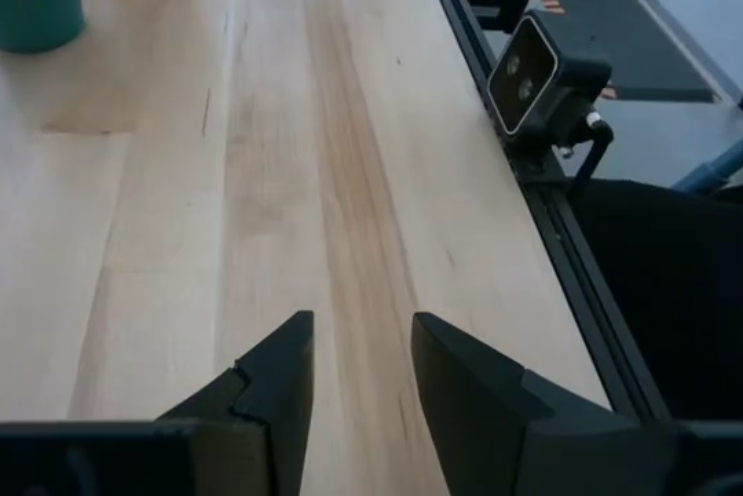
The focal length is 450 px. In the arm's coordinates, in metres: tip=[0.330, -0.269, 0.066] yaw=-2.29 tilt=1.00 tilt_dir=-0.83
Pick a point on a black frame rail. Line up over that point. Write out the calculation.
Black frame rail: at (628, 380)
Going straight down, the gripper lands at: (328, 404)
Gap right in the image: about 0.114 m
Gap up in the image: about 0.011 m
Image right, in the arm's axes = (cos(yaw), sin(yaw)) = (cos(-2.29), sin(-2.29)) = (-0.659, -0.752)
Image up, in the arm's axes = (-sin(yaw), cos(yaw)) = (0.752, -0.659)
Move = gap right * image right + gap up * image up = 0.114 * (-0.659, -0.752) + 0.011 * (0.752, -0.659) = (-0.067, -0.093) m
Target = tip + move = (0.330, -0.269) + (-0.067, -0.093) = (0.263, -0.362) m
Length of the move = sqrt((-0.067)^2 + (-0.093)^2) = 0.115 m
Lined up to begin with (within 0.02 m)? 0.115 >= 0.02, so no
